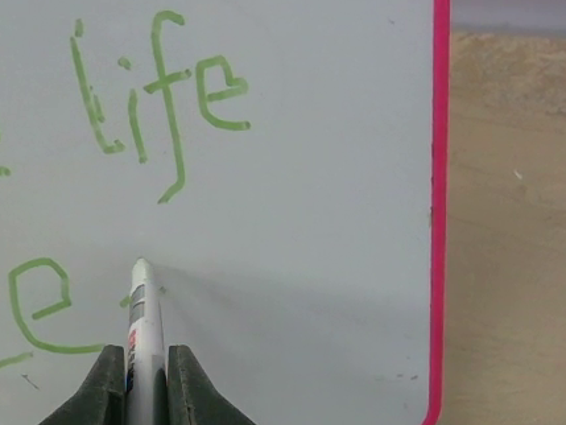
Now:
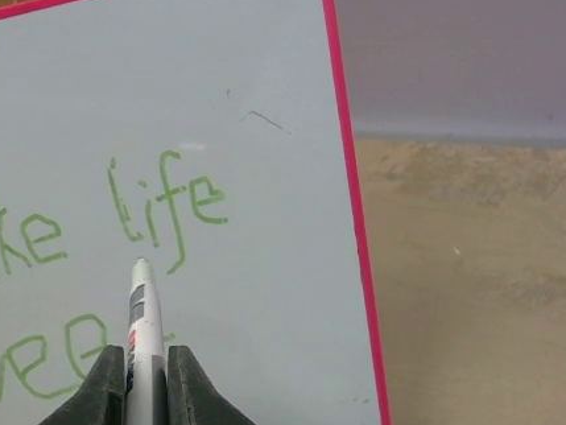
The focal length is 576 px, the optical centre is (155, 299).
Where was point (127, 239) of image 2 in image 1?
[99, 150]
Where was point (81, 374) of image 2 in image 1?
[37, 342]
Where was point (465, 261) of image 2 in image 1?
[528, 189]
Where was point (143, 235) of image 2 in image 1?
[123, 145]
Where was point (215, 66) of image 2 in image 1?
out of view
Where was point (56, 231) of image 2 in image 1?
out of view
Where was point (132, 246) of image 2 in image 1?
[107, 160]
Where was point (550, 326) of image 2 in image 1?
out of view
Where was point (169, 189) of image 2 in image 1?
[165, 74]
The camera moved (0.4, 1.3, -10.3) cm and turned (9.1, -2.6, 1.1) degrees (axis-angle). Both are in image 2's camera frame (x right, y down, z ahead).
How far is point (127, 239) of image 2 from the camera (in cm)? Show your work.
In image 1: (99, 150)
Lens distortion: small
Corrected for the turn = (99, 150) rotated by (-9.1, 2.6, -1.1) degrees = (125, 246)
Parallax in y = 246 - 239 = 7 px, too small to triangulate
Depth by eye ~ 32.6 cm
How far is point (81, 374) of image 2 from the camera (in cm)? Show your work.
In image 1: (37, 342)
Lens distortion: small
Corrected for the turn = (37, 342) rotated by (-9.1, 2.6, -1.1) degrees = (63, 437)
Parallax in y = 437 - 374 = 63 px
Pixels from centre = 437 - 299 = 138 px
Depth = (focal length * move down - pixels from centre * move ahead) / parallax = (576 * 1.3 - 138 * (-10.3)) / 63 = (748.8 - (-1421.4)) / 63 = 2170.2 / 63 = 34.4 cm
